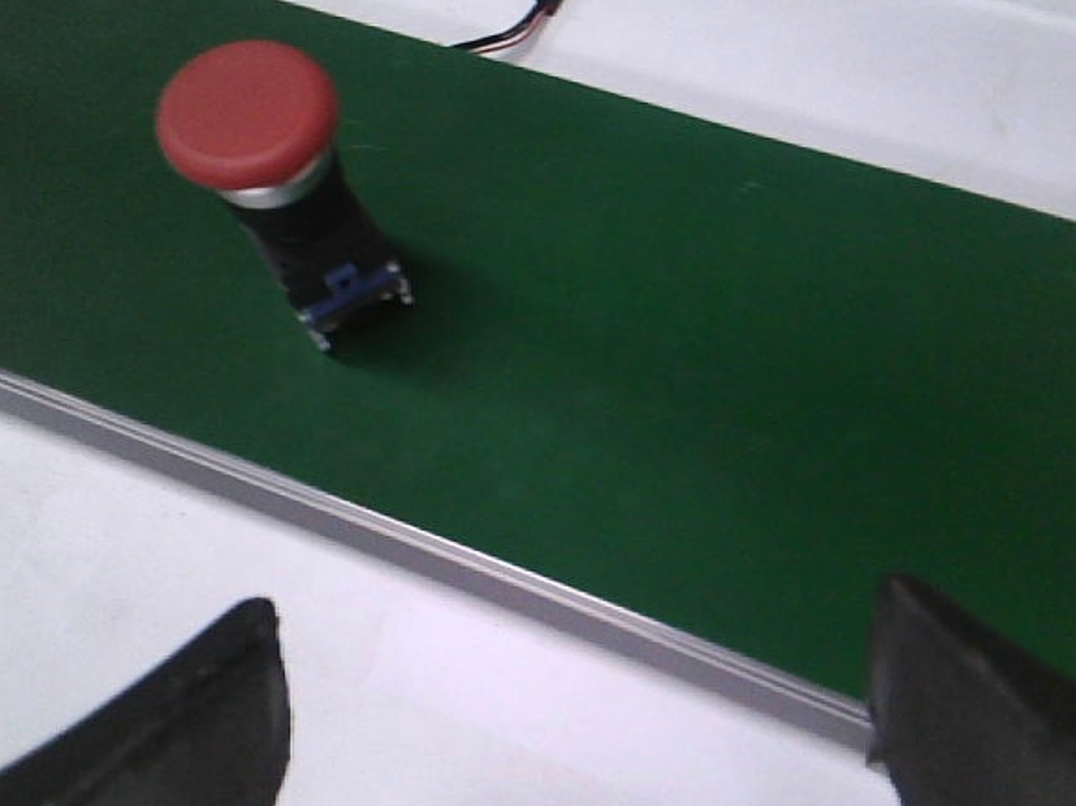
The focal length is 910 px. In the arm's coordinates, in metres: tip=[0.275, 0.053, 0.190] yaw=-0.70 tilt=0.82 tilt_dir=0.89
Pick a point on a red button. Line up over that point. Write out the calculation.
Red button: pixel (272, 175)
Spot straight below the gripper: (599, 776)
Offset right in the picture ≈ -0.062 m
Offset up in the picture ≈ 0.100 m
Picture right, in the arm's axes = (cos(yaw), sin(yaw)) = (cos(-0.70), sin(-0.70)) = (0.765, -0.644)
Picture up, in the arm's axes = (-sin(yaw), cos(yaw)) = (0.644, 0.765)
Move = offset right × picture right + offset up × picture up = -0.062 × (0.765, -0.644) + 0.100 × (0.644, 0.765) = (0.017, 0.116) m
Target = tip + move = (0.275, 0.053) + (0.017, 0.116) = (0.292, 0.169) m
Distance to move = √(0.017² + 0.116²) = 0.117 m
Lined up to begin with (within 0.02 m)? 0.117 ≥ 0.02, so no
